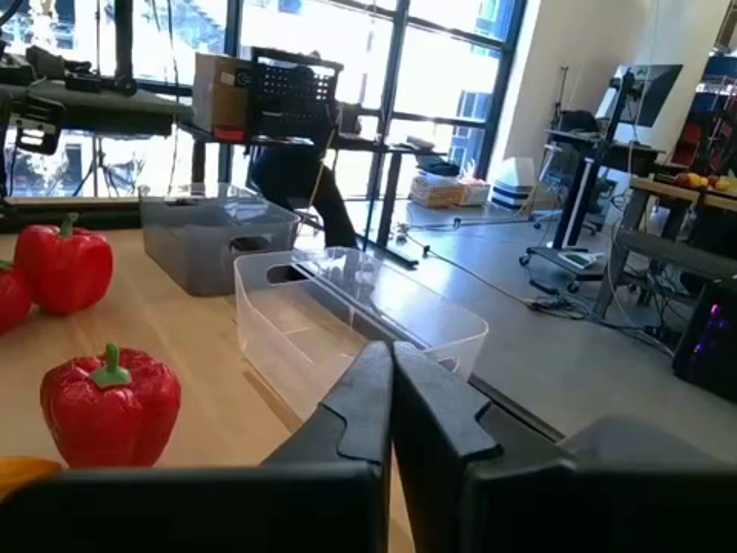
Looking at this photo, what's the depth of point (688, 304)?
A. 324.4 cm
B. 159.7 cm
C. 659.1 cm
A
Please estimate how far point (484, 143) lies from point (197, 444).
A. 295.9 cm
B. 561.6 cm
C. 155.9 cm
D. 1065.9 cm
B
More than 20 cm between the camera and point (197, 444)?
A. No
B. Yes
B
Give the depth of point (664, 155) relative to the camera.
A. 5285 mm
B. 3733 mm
B
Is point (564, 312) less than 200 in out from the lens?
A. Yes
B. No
A
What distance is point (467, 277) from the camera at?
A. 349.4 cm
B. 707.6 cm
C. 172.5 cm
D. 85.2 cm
A
